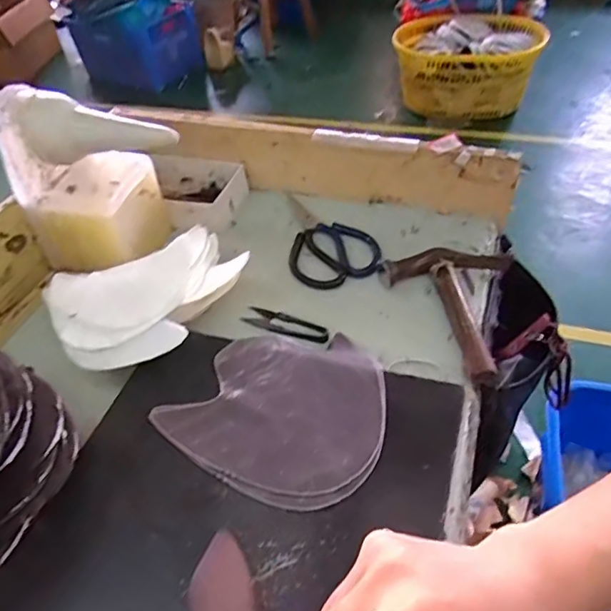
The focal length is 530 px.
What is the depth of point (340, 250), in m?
0.657
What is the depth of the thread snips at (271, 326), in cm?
56.8
